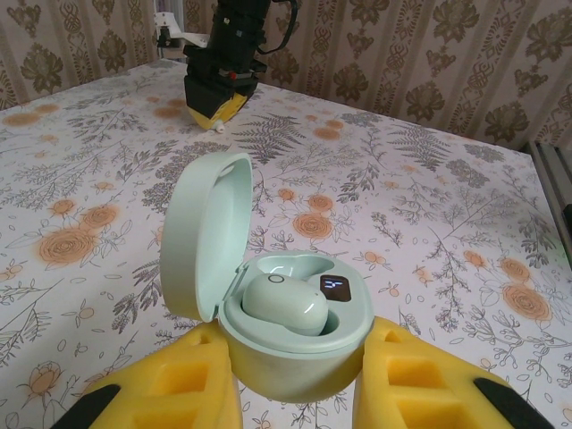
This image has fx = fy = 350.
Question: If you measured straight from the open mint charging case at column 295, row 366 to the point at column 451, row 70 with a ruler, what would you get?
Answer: 64.1 cm.

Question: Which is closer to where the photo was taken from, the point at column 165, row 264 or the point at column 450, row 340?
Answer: The point at column 165, row 264.

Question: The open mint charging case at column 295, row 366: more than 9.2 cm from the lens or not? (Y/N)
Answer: N.

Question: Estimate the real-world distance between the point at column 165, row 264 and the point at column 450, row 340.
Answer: 26.0 cm.

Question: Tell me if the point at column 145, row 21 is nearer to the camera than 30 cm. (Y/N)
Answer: N.

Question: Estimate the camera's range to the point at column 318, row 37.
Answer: 63.8 cm.

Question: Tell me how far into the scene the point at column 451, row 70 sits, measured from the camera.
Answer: 58.3 cm.

